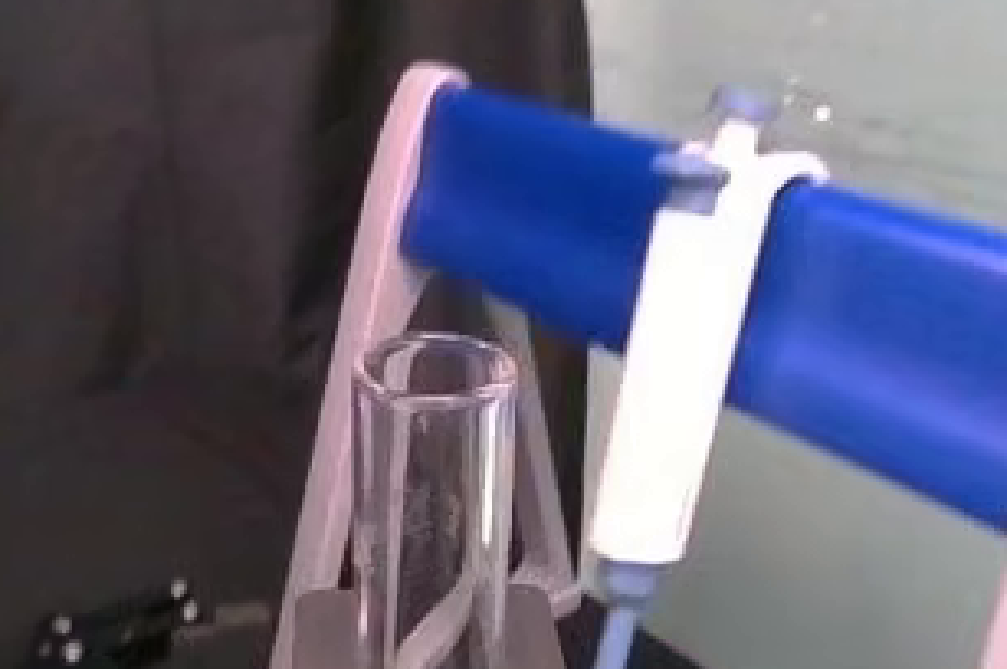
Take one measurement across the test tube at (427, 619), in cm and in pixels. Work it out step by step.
True span: about 1.5 cm
Opposite edges: (360, 618), (501, 621)
Apparent span = sqrt((501 - 360)^2 + (621 - 618)^2) = 141 px
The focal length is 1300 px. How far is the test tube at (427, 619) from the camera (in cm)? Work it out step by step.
Depth = focal length * true span / apparent span = 1300 * 1.5 / 141 = 13.8 cm
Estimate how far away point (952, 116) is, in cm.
73.1
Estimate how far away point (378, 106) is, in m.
0.86
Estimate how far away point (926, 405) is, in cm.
32.7
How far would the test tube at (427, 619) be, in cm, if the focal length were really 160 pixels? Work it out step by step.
Depth = focal length * true span / apparent span = 160 * 1.5 / 141 = 1.7 cm
